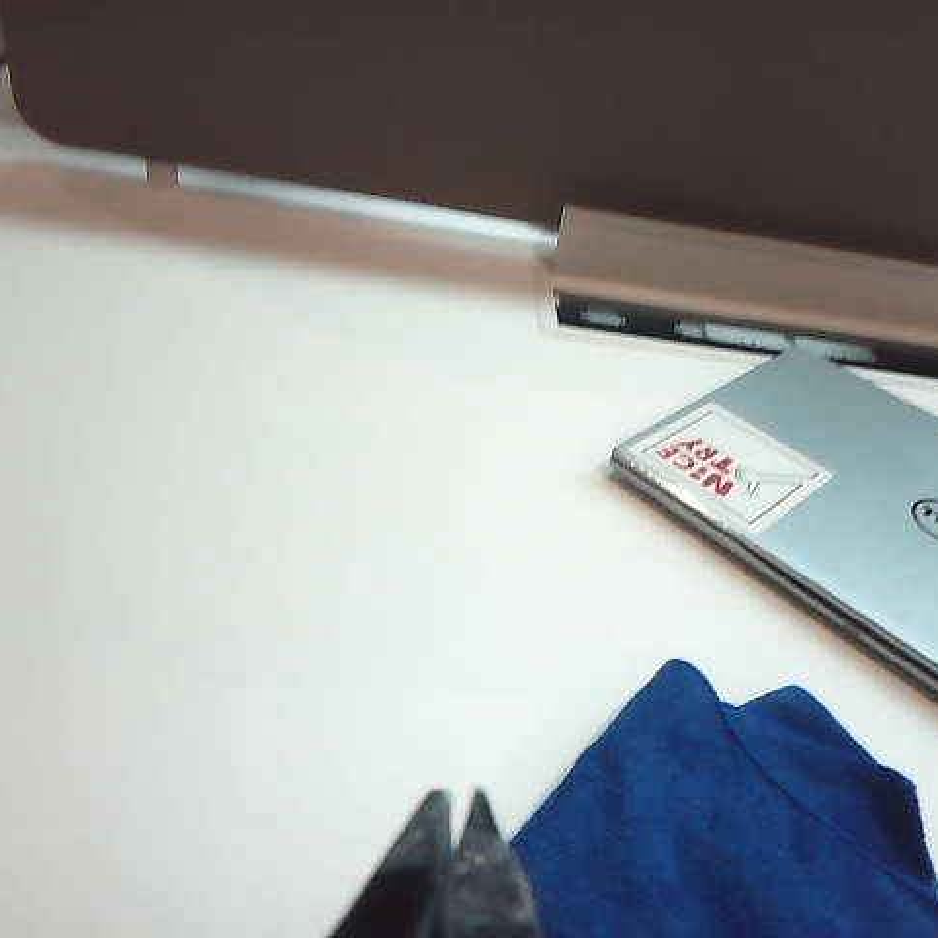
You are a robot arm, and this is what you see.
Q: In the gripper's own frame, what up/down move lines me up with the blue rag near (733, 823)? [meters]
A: down by 0.198 m
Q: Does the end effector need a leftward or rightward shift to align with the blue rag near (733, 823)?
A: right
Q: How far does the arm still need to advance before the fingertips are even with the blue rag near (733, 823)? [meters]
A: 0.164 m
